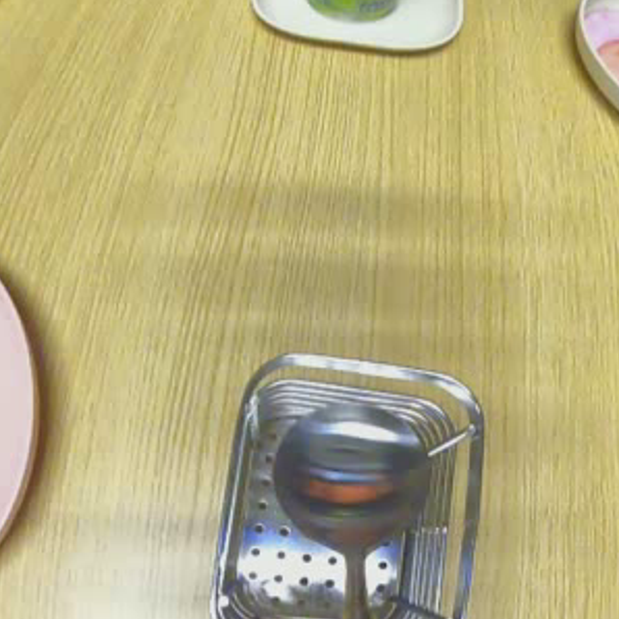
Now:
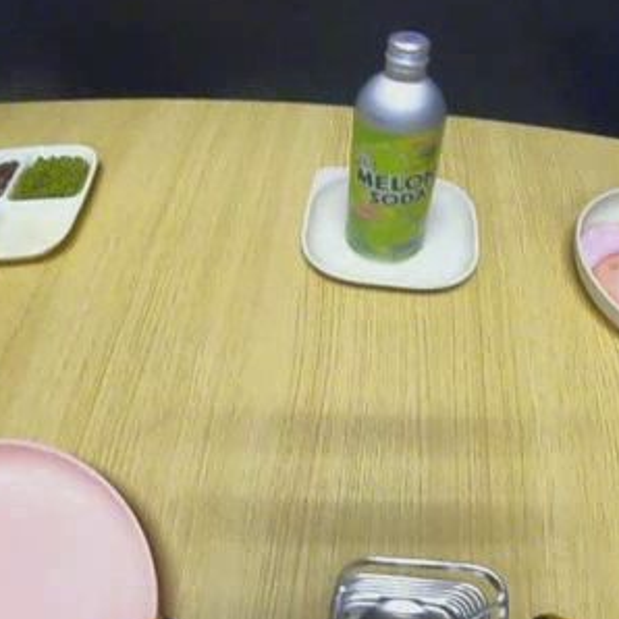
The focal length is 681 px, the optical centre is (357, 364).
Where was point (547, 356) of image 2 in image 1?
[536, 138]
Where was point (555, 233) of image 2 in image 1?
[553, 13]
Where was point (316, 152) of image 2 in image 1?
out of view
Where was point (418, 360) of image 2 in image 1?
[380, 128]
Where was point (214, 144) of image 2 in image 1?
out of view
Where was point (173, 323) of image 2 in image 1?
[89, 85]
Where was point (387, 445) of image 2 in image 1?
[335, 222]
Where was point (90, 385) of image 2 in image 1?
out of view
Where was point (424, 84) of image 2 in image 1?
out of view
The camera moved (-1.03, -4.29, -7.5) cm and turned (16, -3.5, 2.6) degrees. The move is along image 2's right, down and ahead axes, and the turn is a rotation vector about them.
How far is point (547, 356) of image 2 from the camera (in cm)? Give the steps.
In image 1: (536, 138)
Lens distortion: too large to triangulate
Estimated depth ≈ 45.6 cm
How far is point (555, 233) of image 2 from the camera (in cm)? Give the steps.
In image 1: (553, 13)
Lens distortion: too large to triangulate
Estimated depth ≈ 53.6 cm
